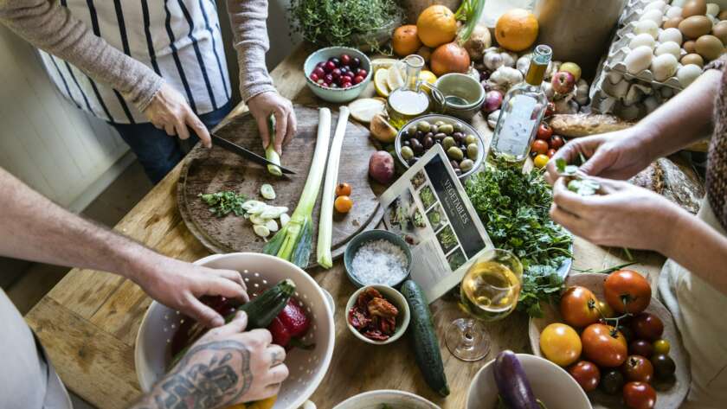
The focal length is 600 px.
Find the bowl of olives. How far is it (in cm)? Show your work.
Position in the image: (444, 136)
Opposite edges: (397, 134), (484, 150)
Span in pixels = sqrt((484 - 397)^2 + (150 - 134)^2) = 88 px
Actual span ≈ 16.7 cm
Depth = focal length * actual span / span in pixels = 600 * 16.7 / 88 = 113.9 cm
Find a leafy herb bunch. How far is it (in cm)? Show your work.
Position in the image: (524, 228)
Opposite edges: (496, 169), (555, 299)
Span in pixels = sqrt((555 - 496)^2 + (299 - 169)^2) = 143 px
Actual span ≈ 23.6 cm
Depth = focal length * actual span / span in pixels = 600 * 23.6 / 143 = 99.0 cm
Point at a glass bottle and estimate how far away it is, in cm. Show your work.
Position in the image: (521, 113)
Opposite edges: (502, 163), (546, 46)
Span in pixels = sqrt((546 - 502)^2 + (163 - 46)^2) = 125 px
Actual span ≈ 24.1 cm
Depth = focal length * actual span / span in pixels = 600 * 24.1 / 125 = 115.7 cm
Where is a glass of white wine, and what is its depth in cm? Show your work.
Position in the image: (484, 302)
Opposite edges: (459, 358), (507, 251)
Span in pixels = sqrt((507 - 459)^2 + (358 - 251)^2) = 117 px
Actual span ≈ 17.2 cm
Depth = focal length * actual span / span in pixels = 600 * 17.2 / 117 = 88.2 cm
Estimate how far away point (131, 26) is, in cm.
107.3
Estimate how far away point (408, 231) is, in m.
1.016
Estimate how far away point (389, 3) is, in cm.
141.5
